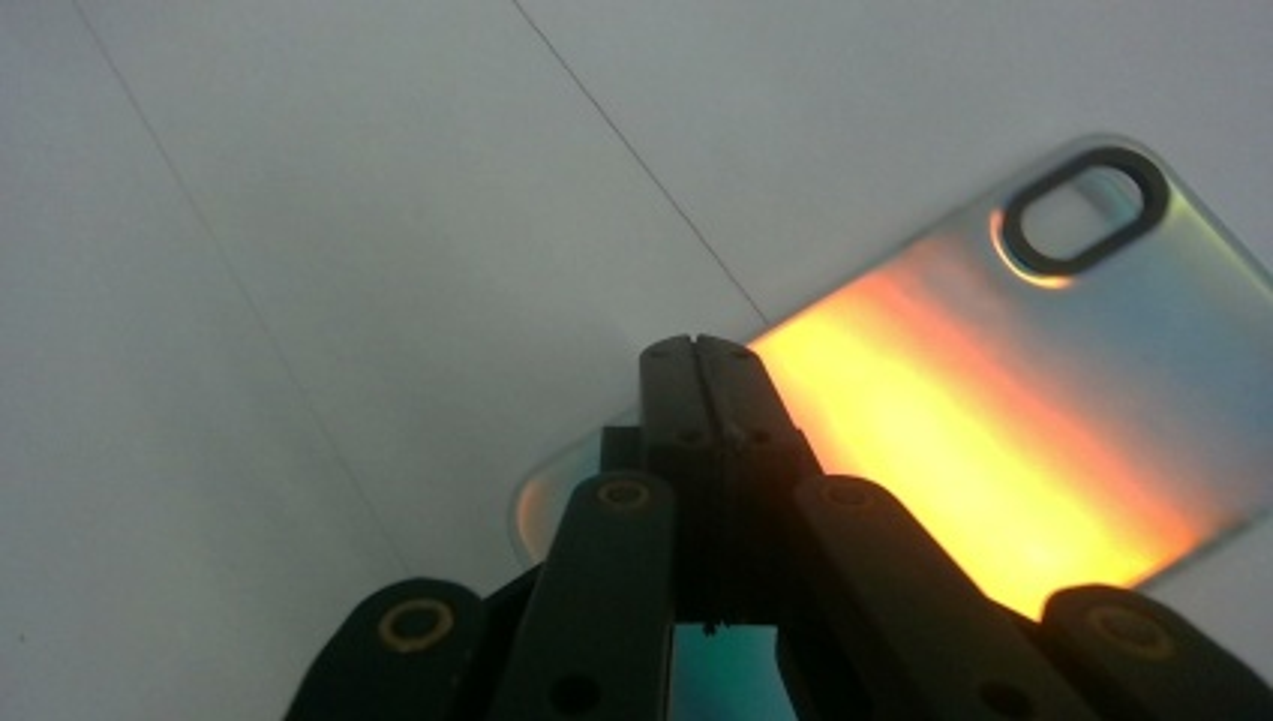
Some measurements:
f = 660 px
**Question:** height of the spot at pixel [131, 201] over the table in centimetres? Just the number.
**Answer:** 0.0

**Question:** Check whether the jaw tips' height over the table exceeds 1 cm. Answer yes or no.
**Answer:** Yes.

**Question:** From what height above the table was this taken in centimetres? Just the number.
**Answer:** 13.8

